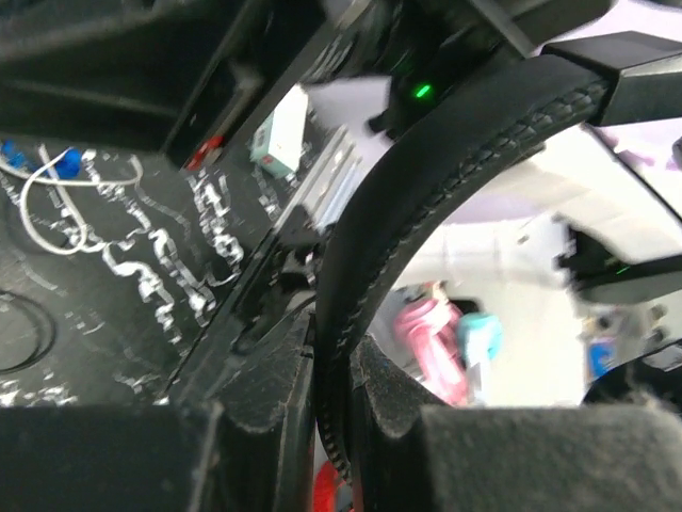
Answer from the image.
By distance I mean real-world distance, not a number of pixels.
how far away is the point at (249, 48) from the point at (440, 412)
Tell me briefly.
Roughly 13.4 centimeters.
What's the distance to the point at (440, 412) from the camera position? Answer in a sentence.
I'd estimate 3.3 centimeters.
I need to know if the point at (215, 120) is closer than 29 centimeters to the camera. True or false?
True.
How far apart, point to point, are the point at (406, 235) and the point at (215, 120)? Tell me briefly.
Around 9.0 centimeters, point to point.
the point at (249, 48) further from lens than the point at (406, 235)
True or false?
True.
